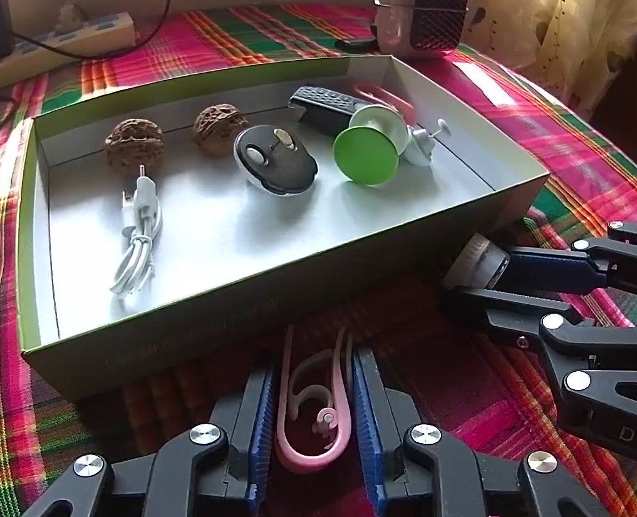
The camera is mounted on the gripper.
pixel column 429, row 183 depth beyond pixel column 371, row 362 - 10.0 centimeters.
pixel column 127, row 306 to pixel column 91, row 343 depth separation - 4.1 centimeters.
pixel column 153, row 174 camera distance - 18.3 centimeters.
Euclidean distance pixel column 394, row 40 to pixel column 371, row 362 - 32.9 centimeters.
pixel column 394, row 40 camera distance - 32.5 centimeters.
